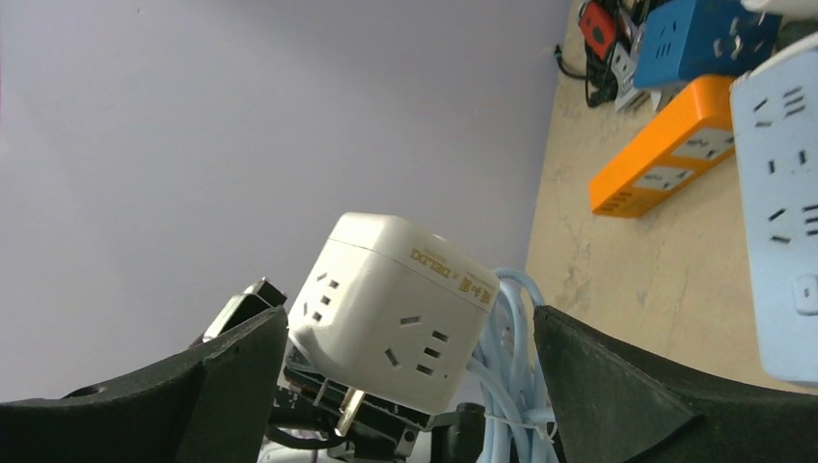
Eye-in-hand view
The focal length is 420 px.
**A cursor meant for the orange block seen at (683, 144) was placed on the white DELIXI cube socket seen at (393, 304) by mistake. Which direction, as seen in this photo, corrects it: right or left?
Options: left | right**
right

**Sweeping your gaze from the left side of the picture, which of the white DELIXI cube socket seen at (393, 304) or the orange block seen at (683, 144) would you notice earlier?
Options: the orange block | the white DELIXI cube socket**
the white DELIXI cube socket

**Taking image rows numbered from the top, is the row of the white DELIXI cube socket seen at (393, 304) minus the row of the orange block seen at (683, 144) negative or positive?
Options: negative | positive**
positive

